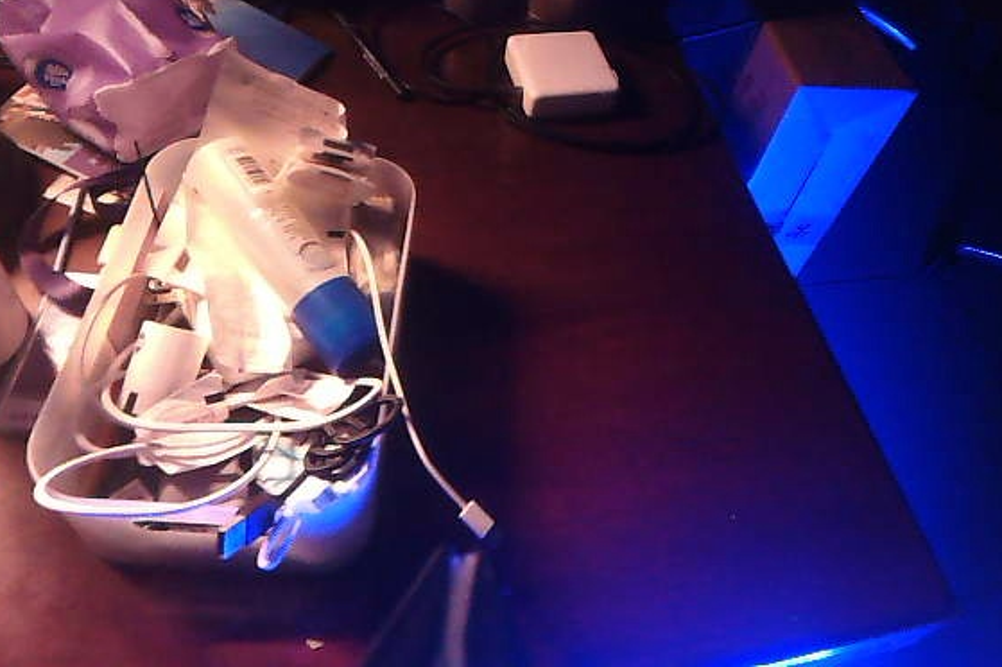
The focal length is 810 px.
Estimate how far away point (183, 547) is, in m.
0.39
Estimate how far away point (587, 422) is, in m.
0.50
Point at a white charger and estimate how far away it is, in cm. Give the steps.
Position in the image: (561, 74)
Edges: (509, 79), (615, 72)
Apparent span = sqrt((615 - 509)^2 + (79 - 72)^2) = 106 px
Real span ≈ 8.8 cm
Depth = focal length * real span / apparent span = 810 * 8.8 / 106 = 67.2 cm
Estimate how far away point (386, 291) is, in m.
0.45
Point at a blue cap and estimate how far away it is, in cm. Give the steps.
Position in the image: (332, 318)
Edges: (317, 288), (363, 361)
Apparent span = sqrt((363 - 317)^2 + (361 - 288)^2) = 86 px
Real span ≈ 4.6 cm
Depth = focal length * real span / apparent span = 810 * 4.6 / 86 = 43.3 cm
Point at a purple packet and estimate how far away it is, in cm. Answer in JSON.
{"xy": [104, 42], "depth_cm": 51.9}
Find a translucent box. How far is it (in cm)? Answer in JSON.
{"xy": [337, 519], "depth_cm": 37.3}
